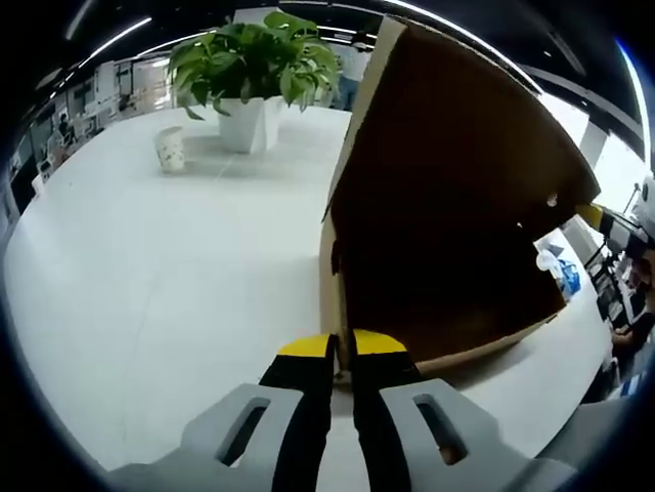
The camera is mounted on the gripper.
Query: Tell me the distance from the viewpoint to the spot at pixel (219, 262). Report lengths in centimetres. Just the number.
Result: 22.5
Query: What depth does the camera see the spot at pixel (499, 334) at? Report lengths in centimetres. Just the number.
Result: 20.0
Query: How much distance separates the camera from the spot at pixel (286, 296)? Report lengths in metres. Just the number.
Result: 0.214
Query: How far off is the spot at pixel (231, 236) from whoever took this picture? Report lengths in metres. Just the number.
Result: 0.256
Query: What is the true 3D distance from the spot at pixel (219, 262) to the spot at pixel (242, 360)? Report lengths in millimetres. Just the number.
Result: 116
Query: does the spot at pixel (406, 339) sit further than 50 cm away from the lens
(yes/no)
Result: no
